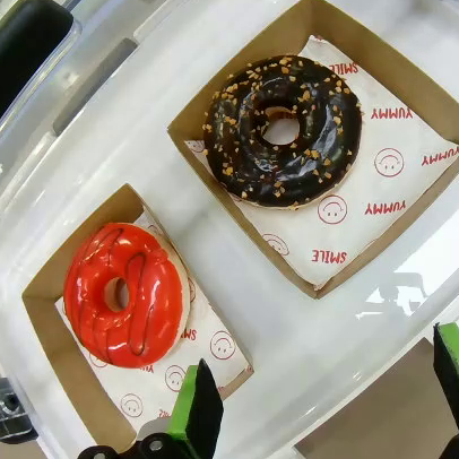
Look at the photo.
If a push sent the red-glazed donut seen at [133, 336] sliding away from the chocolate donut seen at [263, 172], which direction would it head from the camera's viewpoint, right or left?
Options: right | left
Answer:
left
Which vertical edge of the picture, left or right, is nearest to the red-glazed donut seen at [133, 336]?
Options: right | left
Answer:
left
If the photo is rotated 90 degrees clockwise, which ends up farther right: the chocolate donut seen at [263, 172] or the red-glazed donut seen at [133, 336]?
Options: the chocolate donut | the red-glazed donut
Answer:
the chocolate donut
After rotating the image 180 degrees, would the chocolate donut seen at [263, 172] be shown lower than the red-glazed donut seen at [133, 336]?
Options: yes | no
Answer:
yes
